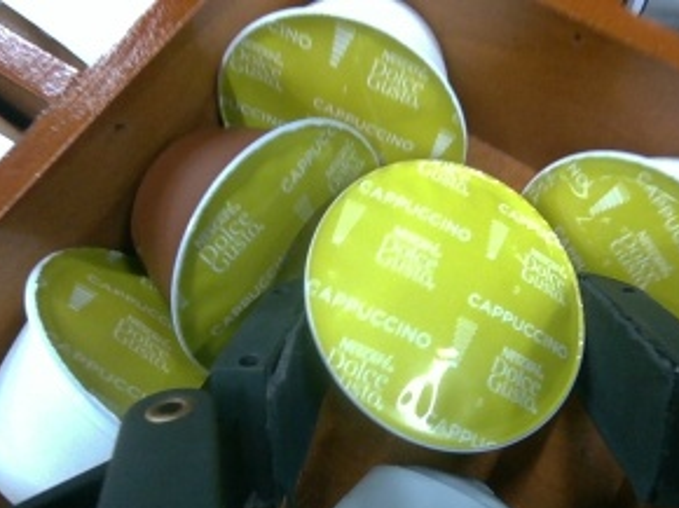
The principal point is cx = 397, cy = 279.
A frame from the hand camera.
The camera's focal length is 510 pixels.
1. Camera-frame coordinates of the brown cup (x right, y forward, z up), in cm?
(-3.5, 8.8, 2.2)
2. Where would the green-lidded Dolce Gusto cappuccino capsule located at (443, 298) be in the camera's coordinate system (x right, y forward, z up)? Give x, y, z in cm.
(0.7, 7.8, -0.3)
